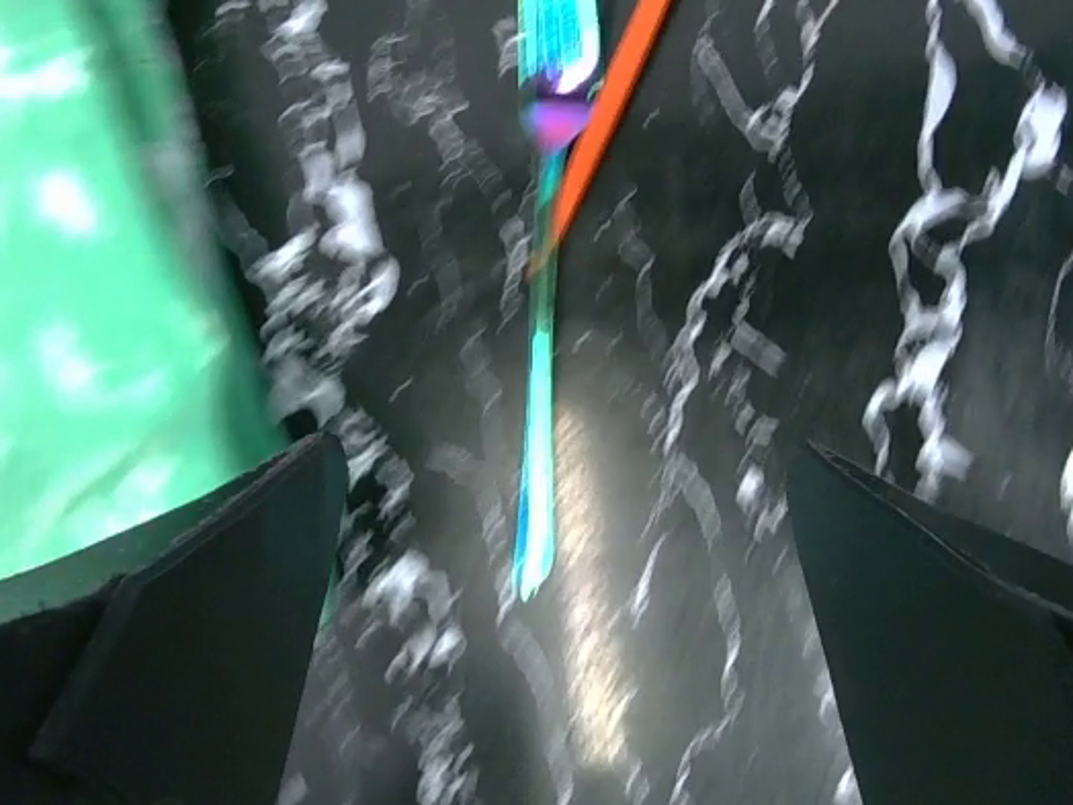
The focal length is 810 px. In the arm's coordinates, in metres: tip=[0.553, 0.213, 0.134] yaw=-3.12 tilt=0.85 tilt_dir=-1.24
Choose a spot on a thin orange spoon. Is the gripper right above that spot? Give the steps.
Thin orange spoon: at (637, 39)
Where the gripper would land: (680, 394)
Gap right in the picture ≈ -0.012 m
Gap up in the picture ≈ 0.109 m
Picture right, in the arm's axes = (cos(yaw), sin(yaw)) = (cos(-3.12), sin(-3.12)) = (-1.000, -0.022)
Picture up, in the arm's axes = (-sin(yaw), cos(yaw)) = (0.022, -1.000)
Move = gap right * picture right + gap up * picture up = -0.012 * (-1.000, -0.022) + 0.109 * (0.022, -1.000) = (0.014, -0.109) m
Goal = tip + move = (0.553, 0.213) + (0.014, -0.109) = (0.567, 0.104) m
Distance to move = sqrt(0.014^2 + (-0.109)^2) = 0.110 m
Lined up (within 0.02 m)? 0.110 >= 0.02, so no
